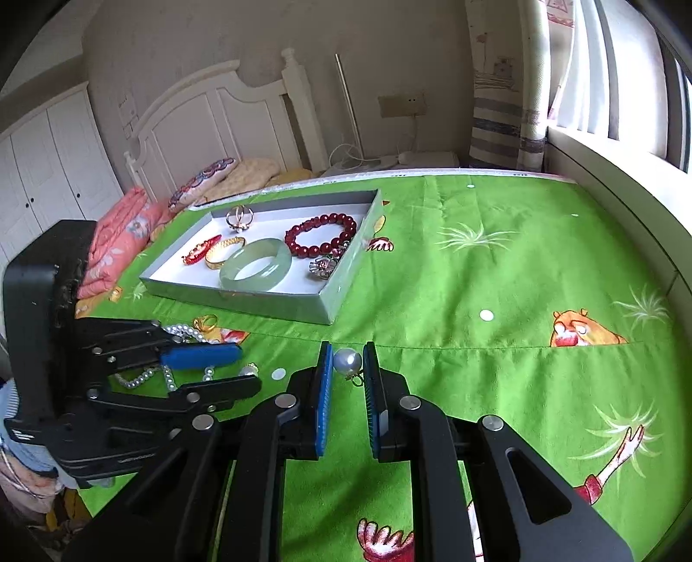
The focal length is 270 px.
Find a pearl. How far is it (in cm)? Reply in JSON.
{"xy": [347, 359], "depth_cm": 11.6}
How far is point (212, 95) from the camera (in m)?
0.912
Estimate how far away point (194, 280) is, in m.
0.290
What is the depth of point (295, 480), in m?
0.114
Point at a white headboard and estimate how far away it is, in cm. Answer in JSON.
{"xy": [210, 118], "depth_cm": 100.2}
